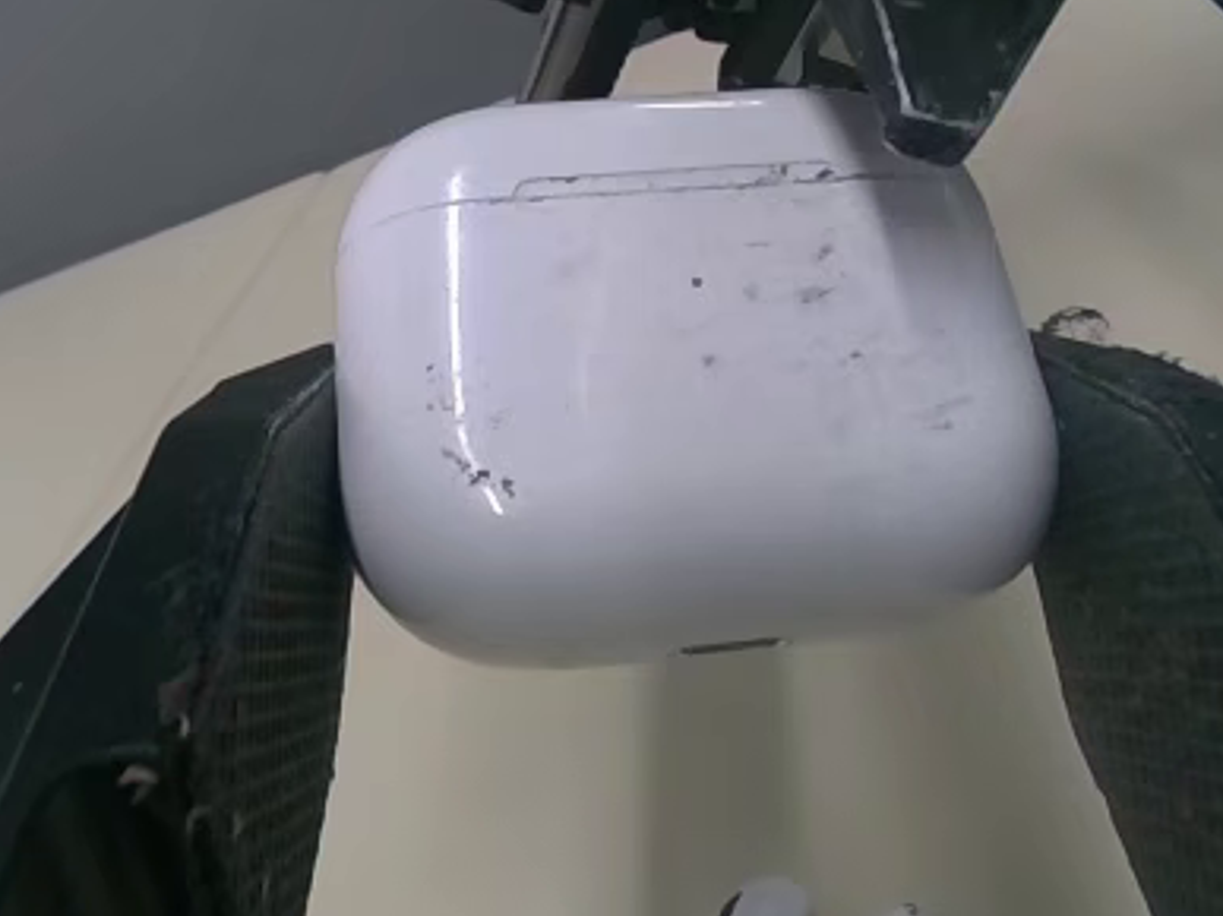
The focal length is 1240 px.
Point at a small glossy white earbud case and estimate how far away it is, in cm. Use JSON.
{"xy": [693, 380], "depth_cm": 8.3}
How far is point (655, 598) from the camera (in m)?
0.08
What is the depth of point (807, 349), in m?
0.09
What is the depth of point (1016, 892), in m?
0.17
